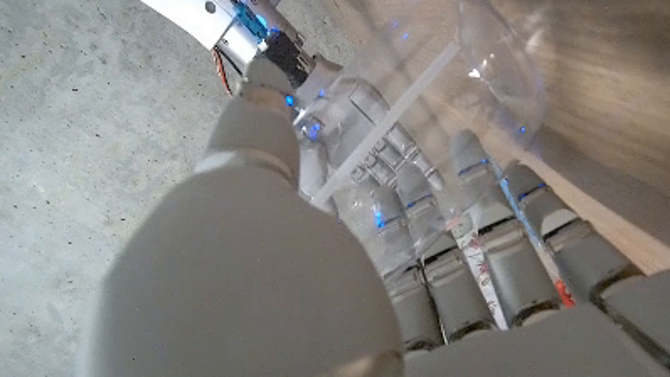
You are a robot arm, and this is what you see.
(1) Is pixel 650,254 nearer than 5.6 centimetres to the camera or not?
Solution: No.
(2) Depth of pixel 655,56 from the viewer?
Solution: 7.6 centimetres.
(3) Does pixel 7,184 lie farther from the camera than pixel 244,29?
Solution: Yes.
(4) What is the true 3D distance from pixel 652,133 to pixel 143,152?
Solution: 95.6 centimetres.
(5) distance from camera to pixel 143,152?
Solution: 91.2 centimetres.
